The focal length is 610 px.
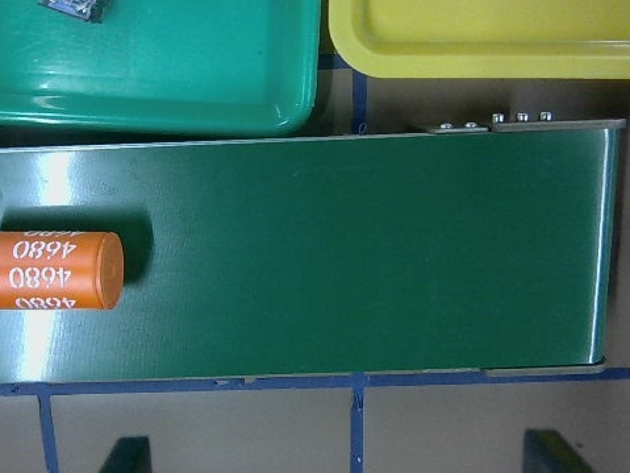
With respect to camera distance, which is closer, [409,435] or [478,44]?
[478,44]

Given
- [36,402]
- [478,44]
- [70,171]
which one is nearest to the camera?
[70,171]

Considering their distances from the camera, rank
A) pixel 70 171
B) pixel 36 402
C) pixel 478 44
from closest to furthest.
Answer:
pixel 70 171 → pixel 478 44 → pixel 36 402

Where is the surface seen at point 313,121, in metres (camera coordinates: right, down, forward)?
(-0.001, -0.079, 0.423)

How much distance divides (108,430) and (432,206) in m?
0.307

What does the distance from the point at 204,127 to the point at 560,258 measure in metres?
0.237

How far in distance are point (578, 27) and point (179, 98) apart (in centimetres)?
27.1

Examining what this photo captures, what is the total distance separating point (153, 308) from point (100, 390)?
0.132 metres

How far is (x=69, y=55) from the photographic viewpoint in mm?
403

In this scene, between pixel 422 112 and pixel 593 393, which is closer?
pixel 422 112

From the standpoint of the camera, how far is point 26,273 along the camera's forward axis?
338mm

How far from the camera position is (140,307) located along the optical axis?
379mm

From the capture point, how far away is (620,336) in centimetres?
47.2

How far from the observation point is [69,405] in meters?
0.470

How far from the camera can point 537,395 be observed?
0.482 metres

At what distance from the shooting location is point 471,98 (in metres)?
0.424

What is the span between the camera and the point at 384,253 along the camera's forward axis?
1.230 ft

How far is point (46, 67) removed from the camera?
0.405 meters

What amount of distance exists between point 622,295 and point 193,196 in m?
0.323

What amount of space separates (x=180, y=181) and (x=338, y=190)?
0.094 meters

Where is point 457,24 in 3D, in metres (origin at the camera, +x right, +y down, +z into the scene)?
(0.094, -0.141, 0.409)

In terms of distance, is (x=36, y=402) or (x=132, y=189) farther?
(x=36, y=402)

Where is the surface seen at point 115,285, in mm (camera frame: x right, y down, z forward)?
(-119, 29, 359)
